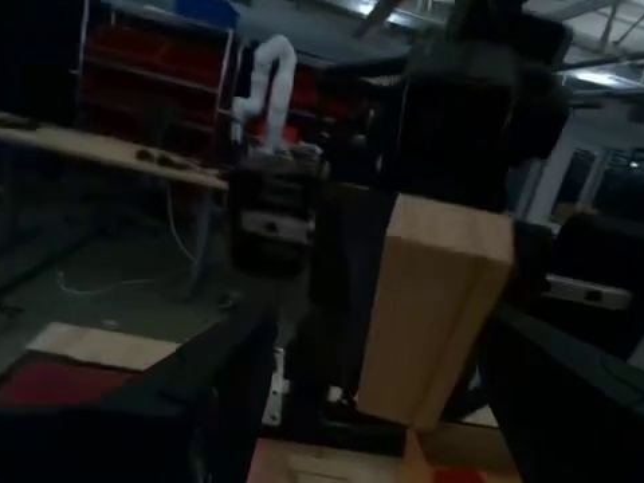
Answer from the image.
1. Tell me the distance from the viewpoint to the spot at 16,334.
approximately 6.7ft
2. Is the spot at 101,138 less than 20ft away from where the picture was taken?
yes
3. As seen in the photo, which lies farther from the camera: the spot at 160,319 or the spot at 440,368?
the spot at 160,319
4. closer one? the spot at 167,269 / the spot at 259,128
the spot at 259,128
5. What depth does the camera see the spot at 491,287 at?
approximately 0.3ft
